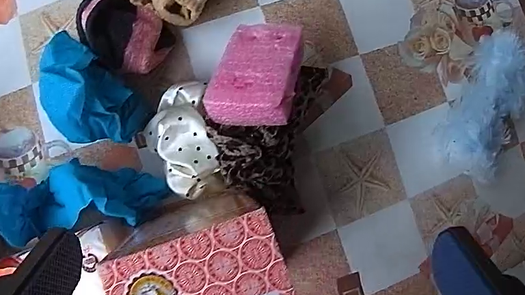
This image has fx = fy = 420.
Q1. Is it accurate to tell a viewer of this photo that the pink foam block at x=260, y=73 sits on the left side of the black-and-pink sock roll?
A1. no

Q2. If I tell a helper to swap the black-and-pink sock roll with the pink foam block at x=260, y=73, in which direction would they carry the black-and-pink sock roll across the image, right or left?
A2. right

